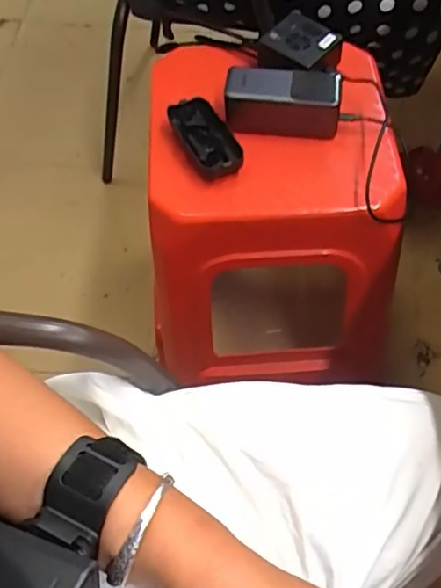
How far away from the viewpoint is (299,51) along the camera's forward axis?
2.292 feet

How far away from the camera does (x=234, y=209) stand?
62.2 cm

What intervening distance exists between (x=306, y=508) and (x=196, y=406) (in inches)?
4.52

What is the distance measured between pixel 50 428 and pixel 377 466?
0.264m

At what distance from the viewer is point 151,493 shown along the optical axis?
0.941ft

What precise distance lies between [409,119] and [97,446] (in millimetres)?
1654

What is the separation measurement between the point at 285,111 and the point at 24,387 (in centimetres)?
46.7

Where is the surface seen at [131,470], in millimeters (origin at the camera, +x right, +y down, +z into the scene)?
(-46, 92, 287)

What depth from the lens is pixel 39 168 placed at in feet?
4.739

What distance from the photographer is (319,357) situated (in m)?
0.830

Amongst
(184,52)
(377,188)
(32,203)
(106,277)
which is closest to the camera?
(377,188)

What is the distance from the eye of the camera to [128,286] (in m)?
1.201

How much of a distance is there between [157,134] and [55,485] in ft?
1.693

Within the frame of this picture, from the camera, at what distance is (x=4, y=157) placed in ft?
4.991

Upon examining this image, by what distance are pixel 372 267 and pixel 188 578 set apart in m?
0.498

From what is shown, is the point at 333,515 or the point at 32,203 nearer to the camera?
the point at 333,515

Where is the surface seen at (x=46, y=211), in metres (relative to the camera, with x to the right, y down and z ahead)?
(-0.391, -0.182, 1.337)

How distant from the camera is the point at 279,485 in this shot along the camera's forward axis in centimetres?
39.9

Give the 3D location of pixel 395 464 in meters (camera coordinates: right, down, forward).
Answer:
(0.144, 0.140, 0.434)

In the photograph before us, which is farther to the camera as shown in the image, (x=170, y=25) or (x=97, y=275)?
(x=97, y=275)

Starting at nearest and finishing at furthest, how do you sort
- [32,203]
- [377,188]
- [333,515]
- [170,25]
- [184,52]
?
[333,515]
[377,188]
[184,52]
[170,25]
[32,203]

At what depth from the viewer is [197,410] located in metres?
0.430
